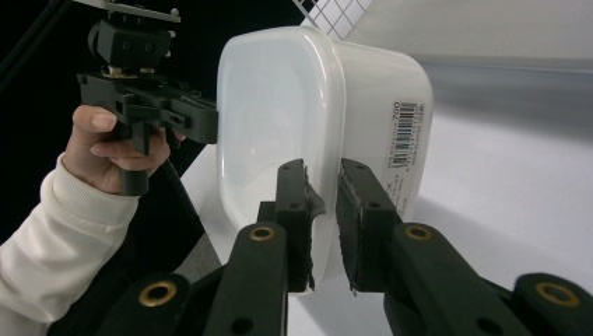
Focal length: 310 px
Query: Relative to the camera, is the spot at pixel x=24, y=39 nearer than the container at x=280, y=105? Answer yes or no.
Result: No
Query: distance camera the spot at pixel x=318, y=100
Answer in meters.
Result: Around 0.100 m
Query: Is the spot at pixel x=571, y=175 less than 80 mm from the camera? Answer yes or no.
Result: No
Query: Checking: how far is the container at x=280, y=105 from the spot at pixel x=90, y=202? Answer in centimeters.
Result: Around 25.8 cm
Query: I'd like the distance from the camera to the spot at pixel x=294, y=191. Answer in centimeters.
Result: Around 8.4 cm
